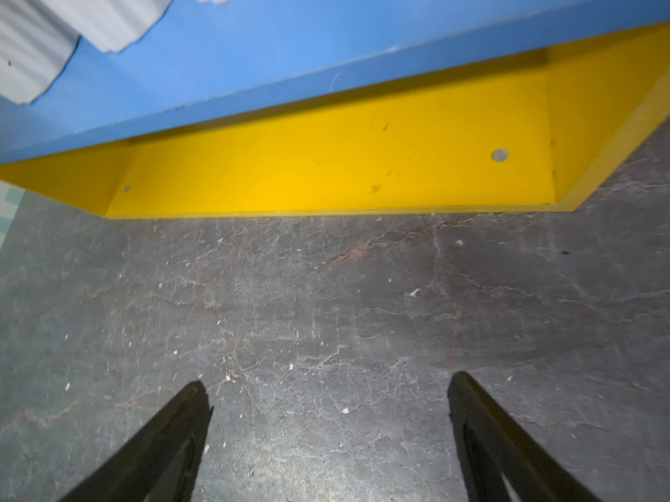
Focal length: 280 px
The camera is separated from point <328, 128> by 27 cm.
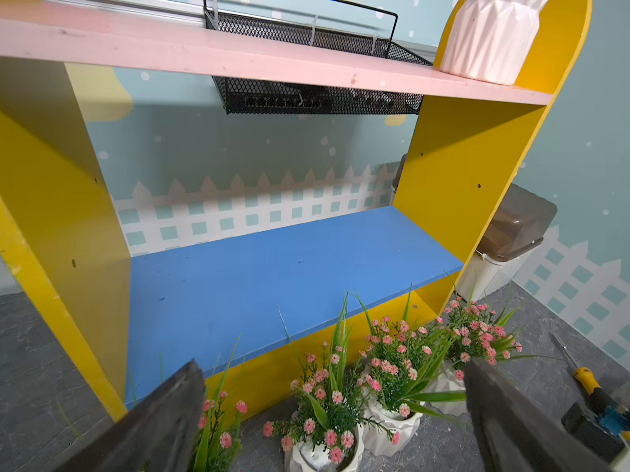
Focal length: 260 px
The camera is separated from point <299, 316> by 34 cm.
